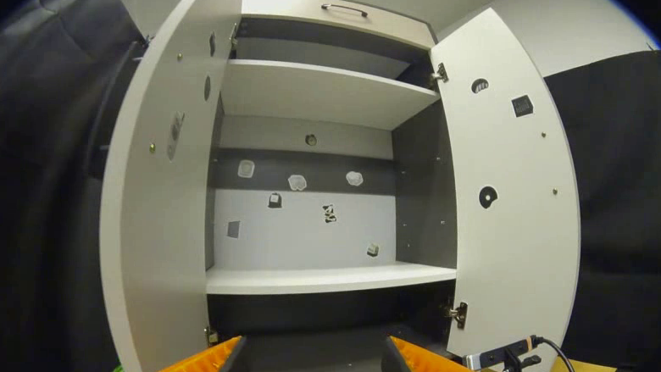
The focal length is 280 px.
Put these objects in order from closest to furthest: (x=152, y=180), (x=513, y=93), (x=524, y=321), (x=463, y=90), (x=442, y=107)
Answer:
1. (x=152, y=180)
2. (x=524, y=321)
3. (x=513, y=93)
4. (x=463, y=90)
5. (x=442, y=107)

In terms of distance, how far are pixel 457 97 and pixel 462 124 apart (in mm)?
76

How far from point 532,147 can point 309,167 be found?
0.513 m

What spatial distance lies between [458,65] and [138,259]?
63.6 centimetres

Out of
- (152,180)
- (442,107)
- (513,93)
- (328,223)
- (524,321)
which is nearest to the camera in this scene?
(152,180)

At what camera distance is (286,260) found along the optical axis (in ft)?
2.063

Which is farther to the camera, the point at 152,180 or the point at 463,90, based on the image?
the point at 463,90

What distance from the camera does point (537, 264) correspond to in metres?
0.280

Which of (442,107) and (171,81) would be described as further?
(442,107)

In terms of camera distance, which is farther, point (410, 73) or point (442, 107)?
point (410, 73)

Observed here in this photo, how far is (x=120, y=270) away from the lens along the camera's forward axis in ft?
0.323

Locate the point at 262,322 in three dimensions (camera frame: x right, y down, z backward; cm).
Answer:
(-15.7, 35.3, -53.6)

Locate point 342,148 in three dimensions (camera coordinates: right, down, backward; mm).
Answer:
(34, -116, -729)

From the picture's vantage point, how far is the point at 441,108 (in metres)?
0.556

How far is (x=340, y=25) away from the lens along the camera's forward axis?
54.6cm

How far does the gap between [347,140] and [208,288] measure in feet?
1.835

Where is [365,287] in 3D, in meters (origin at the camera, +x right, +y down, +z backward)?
(0.056, 0.176, -0.388)

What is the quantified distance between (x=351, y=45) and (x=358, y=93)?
0.179 meters

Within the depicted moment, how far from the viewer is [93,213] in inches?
22.63

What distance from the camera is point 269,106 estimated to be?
638mm

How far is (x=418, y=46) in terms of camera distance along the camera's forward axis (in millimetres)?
596

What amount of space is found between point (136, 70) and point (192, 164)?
0.162 meters

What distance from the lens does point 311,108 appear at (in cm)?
65.8
